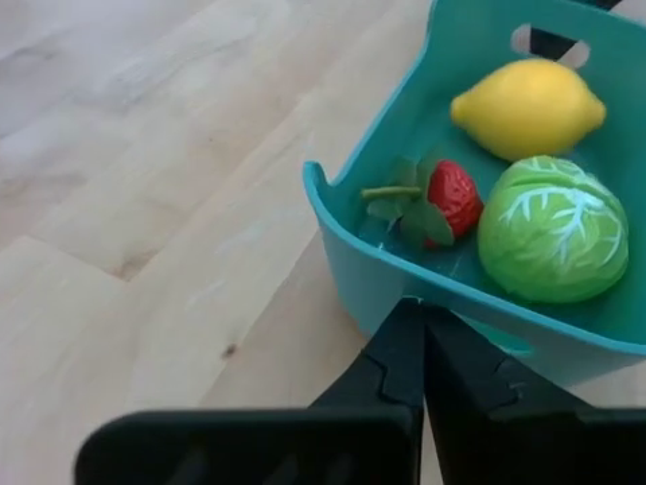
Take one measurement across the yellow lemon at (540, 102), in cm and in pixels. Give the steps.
Actual span ≈ 4.6 cm
Edge pixels: (483, 146), (577, 74)
Span in the image = √((577 - 483)² + (146 - 74)²) = 118 px
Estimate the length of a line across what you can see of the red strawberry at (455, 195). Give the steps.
Actual span ≈ 1.6 cm
Edge pixels: (437, 208), (473, 183)
Span in the image = √((473 - 437)² + (208 - 183)²) = 44 px
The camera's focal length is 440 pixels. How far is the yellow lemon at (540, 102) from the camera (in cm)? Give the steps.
Depth = focal length · actual span / span in the image = 440 · 4.6 / 118 = 17.2 cm
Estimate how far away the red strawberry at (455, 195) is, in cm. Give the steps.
Depth = focal length · actual span / span in the image = 440 · 1.6 / 44 = 16.0 cm
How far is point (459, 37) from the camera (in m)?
0.19
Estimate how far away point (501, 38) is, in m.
0.19
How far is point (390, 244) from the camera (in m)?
0.16
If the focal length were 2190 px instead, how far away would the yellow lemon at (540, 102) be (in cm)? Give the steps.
Depth = focal length · actual span / span in the image = 2190 · 4.6 / 118 = 85.4 cm
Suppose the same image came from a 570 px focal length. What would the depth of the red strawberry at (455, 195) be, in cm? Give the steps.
Depth = focal length · actual span / span in the image = 570 · 1.6 / 44 = 20.7 cm
